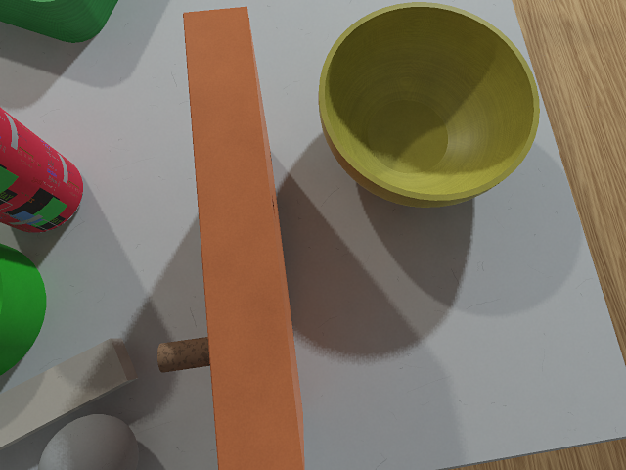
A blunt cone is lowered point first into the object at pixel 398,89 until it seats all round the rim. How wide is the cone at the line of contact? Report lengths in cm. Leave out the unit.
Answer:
14.9
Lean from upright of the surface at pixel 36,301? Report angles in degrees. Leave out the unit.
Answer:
0
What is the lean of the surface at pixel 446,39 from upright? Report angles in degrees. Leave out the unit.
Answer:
19
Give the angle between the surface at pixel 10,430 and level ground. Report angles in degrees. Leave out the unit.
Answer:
0
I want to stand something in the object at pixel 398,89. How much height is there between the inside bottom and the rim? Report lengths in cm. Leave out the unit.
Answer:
6.2
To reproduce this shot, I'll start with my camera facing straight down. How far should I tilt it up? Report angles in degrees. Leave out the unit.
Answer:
14
